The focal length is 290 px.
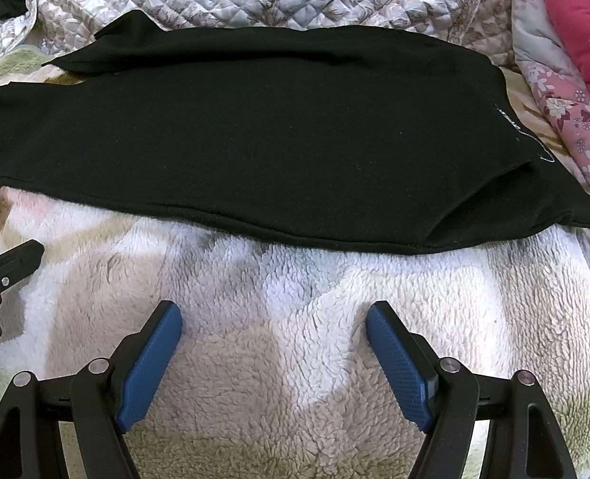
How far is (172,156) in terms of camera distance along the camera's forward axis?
0.155m

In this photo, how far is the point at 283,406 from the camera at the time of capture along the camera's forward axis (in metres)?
0.094

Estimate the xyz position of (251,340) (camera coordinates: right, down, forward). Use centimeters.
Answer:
(-1.6, 3.9, 10.8)

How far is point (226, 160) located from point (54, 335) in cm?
12.9

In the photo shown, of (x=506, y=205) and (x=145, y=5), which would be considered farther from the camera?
(x=145, y=5)

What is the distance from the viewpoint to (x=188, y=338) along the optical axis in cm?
10.6

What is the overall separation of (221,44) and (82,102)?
0.490 feet

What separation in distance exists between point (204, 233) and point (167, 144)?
0.225ft

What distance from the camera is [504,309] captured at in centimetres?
11.8

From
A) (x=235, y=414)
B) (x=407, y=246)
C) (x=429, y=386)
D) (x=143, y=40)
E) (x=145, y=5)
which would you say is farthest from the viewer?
(x=145, y=5)

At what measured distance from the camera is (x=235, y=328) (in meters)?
0.110

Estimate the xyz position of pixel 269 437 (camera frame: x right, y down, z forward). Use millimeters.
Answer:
(-8, 71, 87)

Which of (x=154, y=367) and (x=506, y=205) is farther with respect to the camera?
(x=506, y=205)

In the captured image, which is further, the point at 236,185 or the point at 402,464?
the point at 236,185

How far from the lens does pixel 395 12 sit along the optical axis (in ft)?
0.998

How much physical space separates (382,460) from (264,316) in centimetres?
7.5

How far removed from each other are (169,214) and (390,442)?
14.0 centimetres

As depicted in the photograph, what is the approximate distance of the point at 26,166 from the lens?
0.155m

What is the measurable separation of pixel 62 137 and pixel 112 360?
210mm

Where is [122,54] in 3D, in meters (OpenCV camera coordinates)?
(-0.183, -0.200, 0.227)

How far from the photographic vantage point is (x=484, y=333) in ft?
0.362

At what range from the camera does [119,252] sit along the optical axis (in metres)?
0.125

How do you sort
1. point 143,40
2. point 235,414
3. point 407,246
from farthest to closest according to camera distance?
point 143,40 > point 407,246 > point 235,414
